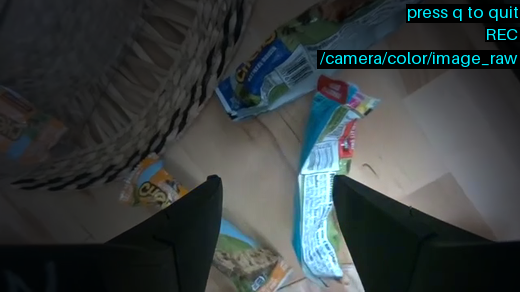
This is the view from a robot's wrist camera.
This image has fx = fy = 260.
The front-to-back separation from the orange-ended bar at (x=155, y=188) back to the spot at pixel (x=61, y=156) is 27 millimeters.
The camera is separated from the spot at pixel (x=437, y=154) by 159 millimeters.
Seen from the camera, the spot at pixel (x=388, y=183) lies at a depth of 168 millimeters.
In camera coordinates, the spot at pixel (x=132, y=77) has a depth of 175 millimeters.
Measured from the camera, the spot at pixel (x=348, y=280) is 191 millimeters away.
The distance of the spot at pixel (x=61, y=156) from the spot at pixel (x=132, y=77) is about 90 millimeters.
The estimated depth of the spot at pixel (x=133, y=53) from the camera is 171 millimeters.
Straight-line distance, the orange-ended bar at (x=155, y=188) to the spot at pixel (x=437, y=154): 178 millimeters.
